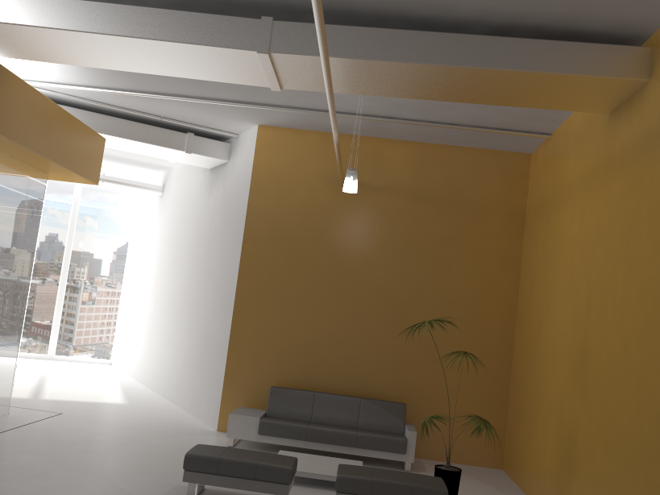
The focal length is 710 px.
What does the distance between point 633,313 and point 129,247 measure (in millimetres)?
13973

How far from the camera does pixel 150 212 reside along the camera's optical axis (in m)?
16.2

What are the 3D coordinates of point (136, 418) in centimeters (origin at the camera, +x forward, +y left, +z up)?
(1040, 281, -249)

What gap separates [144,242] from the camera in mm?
16240

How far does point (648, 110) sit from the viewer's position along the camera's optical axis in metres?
5.98

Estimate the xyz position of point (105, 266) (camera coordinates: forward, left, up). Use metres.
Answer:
(17.38, 5.48, -0.46)

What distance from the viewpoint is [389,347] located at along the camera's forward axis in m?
10.2

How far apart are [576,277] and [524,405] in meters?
2.37

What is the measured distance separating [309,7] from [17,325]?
5966mm

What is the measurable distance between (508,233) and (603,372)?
415 cm

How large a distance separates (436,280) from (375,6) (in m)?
5.00

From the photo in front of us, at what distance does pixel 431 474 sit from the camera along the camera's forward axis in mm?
9061

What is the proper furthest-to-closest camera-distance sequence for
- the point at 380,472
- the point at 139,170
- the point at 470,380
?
the point at 139,170
the point at 470,380
the point at 380,472

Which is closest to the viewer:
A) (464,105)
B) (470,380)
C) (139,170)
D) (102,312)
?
(464,105)

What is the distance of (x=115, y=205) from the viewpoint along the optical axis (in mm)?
17537

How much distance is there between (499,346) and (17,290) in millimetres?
6601

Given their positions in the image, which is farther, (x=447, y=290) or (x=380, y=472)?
(x=447, y=290)

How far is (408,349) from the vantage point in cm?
1021

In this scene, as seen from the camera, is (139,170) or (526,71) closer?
(526,71)

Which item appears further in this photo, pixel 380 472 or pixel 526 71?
pixel 380 472

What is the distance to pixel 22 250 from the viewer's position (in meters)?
9.37

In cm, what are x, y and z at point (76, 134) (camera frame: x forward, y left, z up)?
(941, 336, 150)

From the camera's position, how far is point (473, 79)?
6.39 meters
